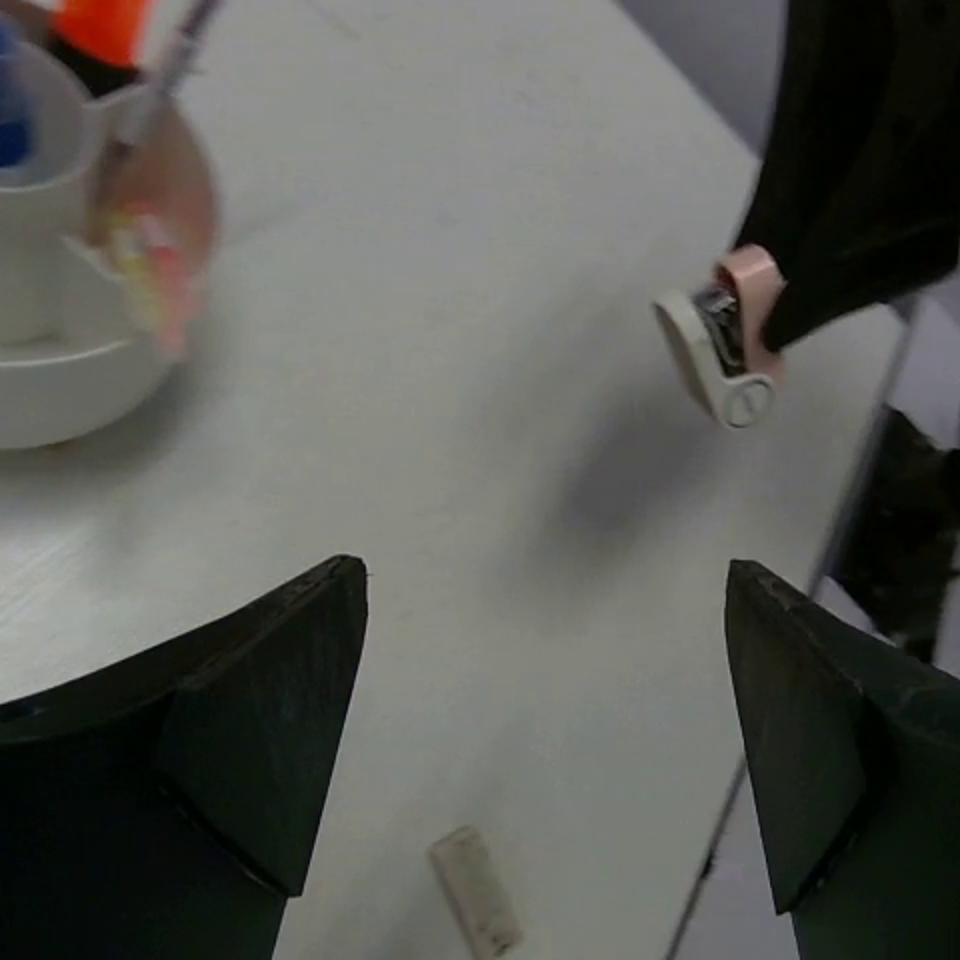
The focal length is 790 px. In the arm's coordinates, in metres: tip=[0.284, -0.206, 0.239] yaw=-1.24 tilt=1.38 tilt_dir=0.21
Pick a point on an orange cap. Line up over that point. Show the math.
Orange cap: at (115, 35)
Going straight down, the gripper lands at: (268, 734)
Gap right in the image ≈ -0.116 m
Gap up in the image ≈ 0.214 m
Image right, in the arm's axes = (cos(yaw), sin(yaw)) = (cos(-1.24), sin(-1.24)) = (0.325, -0.946)
Image up, in the arm's axes = (-sin(yaw), cos(yaw)) = (0.946, 0.325)
Move = gap right × image right + gap up × image up = -0.116 × (0.325, -0.946) + 0.214 × (0.946, 0.325) = (0.165, 0.179) m
Goal = tip + move = (0.284, -0.206) + (0.165, 0.179) = (0.449, -0.027) m
Distance to move = √(0.165² + 0.179²) = 0.243 m
Lined up before moving (within 0.02 m)? 0.243 ≥ 0.02, so no
